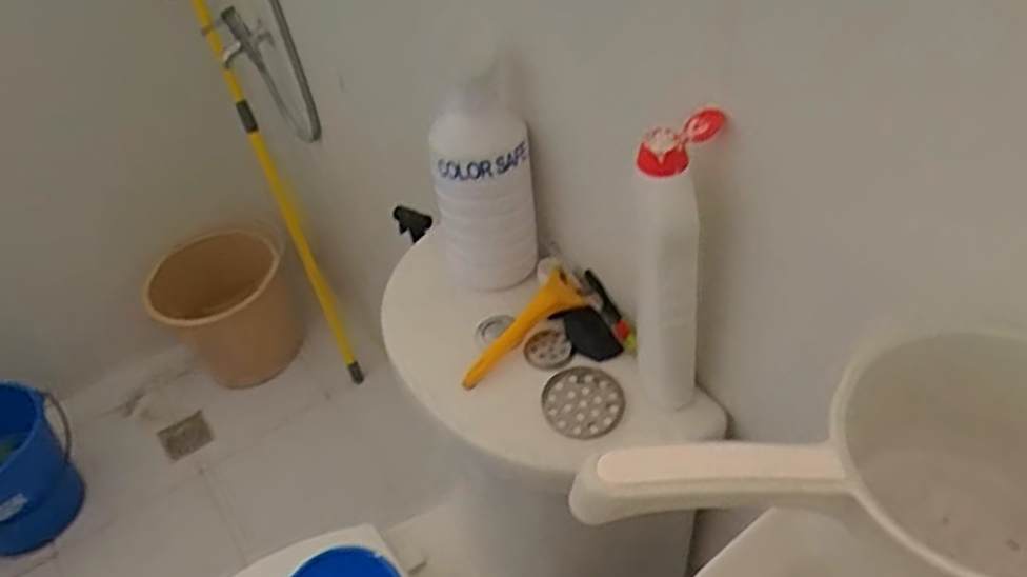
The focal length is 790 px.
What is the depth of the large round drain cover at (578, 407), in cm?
69.4
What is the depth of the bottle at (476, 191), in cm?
76.2
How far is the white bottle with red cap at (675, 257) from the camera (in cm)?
60.6
